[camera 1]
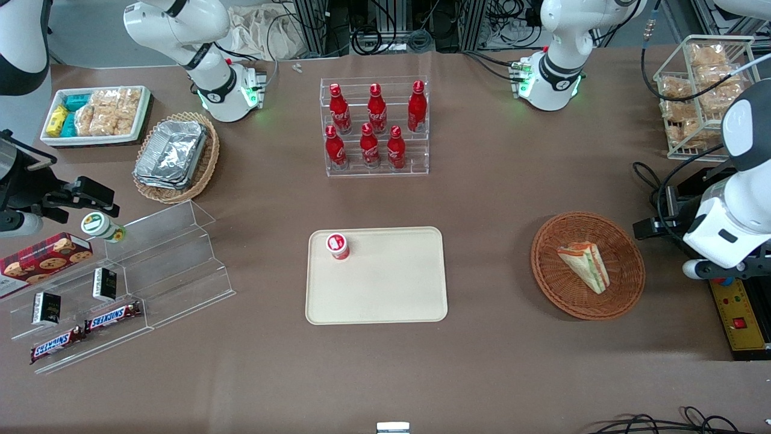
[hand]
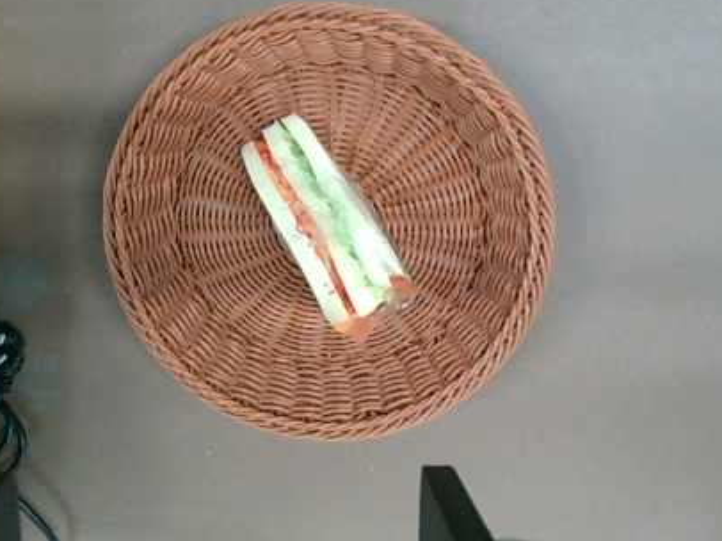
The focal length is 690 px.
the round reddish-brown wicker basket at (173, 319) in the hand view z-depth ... 19.2 inches
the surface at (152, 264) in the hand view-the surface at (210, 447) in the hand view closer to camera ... the surface at (152, 264) in the hand view
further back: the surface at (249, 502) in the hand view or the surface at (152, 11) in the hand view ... the surface at (249, 502) in the hand view
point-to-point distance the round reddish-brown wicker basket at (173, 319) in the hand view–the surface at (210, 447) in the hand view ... 5.2 inches
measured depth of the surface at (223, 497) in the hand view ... 22.7 inches
